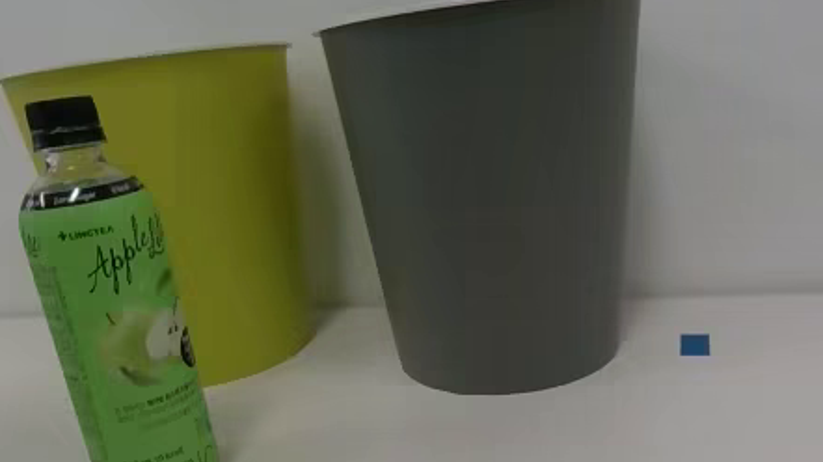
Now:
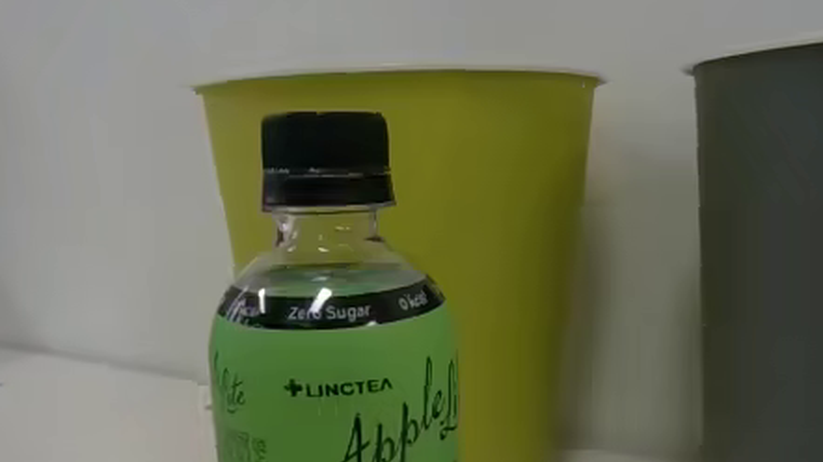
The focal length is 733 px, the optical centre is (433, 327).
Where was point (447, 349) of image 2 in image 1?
[146, 212]
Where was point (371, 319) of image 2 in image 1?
[96, 198]
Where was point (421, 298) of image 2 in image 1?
[125, 187]
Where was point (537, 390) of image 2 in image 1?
[278, 259]
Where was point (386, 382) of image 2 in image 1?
[110, 228]
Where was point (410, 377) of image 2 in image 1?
[123, 225]
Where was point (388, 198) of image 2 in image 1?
[101, 138]
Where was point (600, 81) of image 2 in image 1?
[287, 45]
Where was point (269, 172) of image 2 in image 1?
[34, 132]
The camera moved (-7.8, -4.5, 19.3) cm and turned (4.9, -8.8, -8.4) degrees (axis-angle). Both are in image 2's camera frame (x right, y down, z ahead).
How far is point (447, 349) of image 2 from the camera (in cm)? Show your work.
Match in image 1: (146, 212)
Lens distortion: small
Without the rotation = (146, 212) rotated by (-4.9, 8.8, 8.4) degrees = (286, 249)
Shift in x = 286 - 447 = -161 px
Pixels from centre = 286 - 433 = -147 px
Depth = (focal length * move right - pixels from centre * move ahead) / shift = (733 * (-7.8) - (-147) * 19.3) / (-161) = (-5717.4 - (-2837.1)) / (-161) = -2880.3 / (-161) = 17.9 cm
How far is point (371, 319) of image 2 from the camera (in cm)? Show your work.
Match in image 1: (96, 198)
Lens distortion: small
Without the rotation = (96, 198) rotated by (-4.9, 8.8, 8.4) degrees = (244, 230)
Shift in x = 244 - 371 = -127 px
Pixels from centre = 244 - 433 = -189 px
Depth = (focal length * move right - pixels from centre * move ahead) / shift = (733 * (-7.8) - (-189) * 19.3) / (-127) = (-5717.4 - (-3647.7)) / (-127) = -2069.7 / (-127) = 16.3 cm
